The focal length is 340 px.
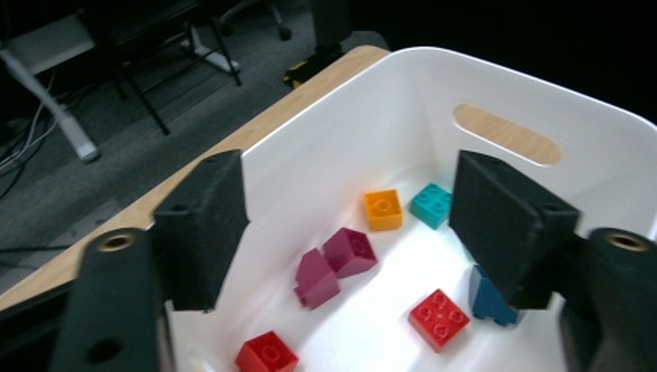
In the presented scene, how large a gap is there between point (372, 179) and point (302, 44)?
1781 millimetres

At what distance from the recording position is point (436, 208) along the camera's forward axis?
12.09 inches

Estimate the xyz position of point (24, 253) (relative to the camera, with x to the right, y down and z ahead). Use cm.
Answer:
(-109.0, 24.0, 119.6)

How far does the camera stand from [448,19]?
3.612 feet

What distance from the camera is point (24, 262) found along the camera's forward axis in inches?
46.10

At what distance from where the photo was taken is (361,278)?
29.5cm

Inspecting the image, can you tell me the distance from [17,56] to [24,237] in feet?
2.51

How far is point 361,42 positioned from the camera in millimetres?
1698

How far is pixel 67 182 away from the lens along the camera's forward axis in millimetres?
1406

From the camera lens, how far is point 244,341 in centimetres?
26.7

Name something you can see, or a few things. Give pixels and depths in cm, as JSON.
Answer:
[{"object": "teal brick", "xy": [431, 203], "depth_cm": 31.1}, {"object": "orange brick", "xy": [383, 210], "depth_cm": 31.1}, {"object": "bin", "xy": [372, 117], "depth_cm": 27.3}, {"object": "magenta brick", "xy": [337, 262], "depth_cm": 28.5}]

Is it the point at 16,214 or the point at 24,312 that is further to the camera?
the point at 16,214

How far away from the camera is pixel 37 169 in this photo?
1474 mm

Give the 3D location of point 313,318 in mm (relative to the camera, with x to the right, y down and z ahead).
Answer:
(-12, 109, 277)

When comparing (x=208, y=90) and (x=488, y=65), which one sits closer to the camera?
(x=488, y=65)

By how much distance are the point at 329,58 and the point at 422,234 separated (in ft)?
4.55

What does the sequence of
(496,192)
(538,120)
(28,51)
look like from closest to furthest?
(496,192)
(538,120)
(28,51)
